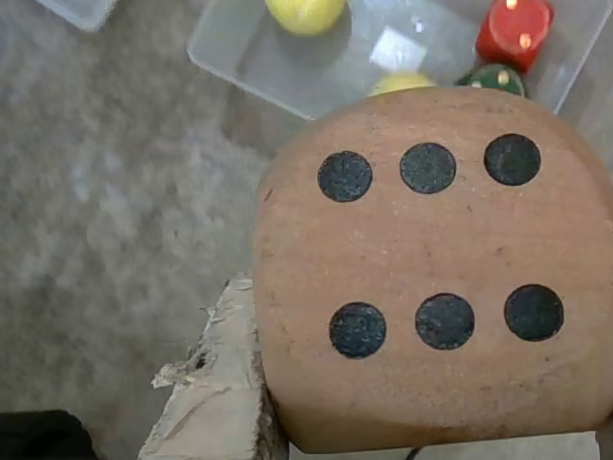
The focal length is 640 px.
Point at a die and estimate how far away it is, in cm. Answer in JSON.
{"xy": [509, 42], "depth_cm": 47.4}
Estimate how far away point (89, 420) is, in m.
0.578
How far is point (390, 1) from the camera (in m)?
0.528
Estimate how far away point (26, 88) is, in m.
0.556
